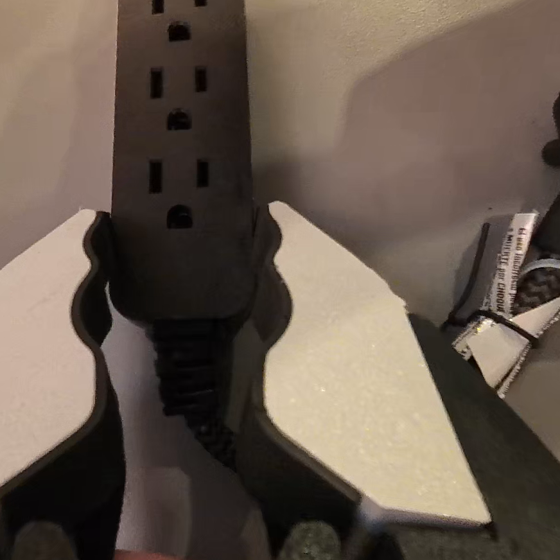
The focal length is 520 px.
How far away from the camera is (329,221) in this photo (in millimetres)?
161

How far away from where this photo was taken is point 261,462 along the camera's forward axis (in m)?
0.073

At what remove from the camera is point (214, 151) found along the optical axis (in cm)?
13.6

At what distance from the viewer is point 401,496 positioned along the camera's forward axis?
68 mm

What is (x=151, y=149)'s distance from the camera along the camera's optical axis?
0.441ft

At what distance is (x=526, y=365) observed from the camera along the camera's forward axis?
154 mm

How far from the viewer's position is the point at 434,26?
0.177m

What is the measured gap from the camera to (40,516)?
0.063 meters

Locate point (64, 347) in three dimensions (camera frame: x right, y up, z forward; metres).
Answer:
(-0.035, -0.011, 0.080)

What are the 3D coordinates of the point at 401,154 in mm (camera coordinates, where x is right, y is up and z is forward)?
(35, 39, 167)

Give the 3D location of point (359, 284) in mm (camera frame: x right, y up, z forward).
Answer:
(14, -1, 103)

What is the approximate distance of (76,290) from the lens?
0.091 meters
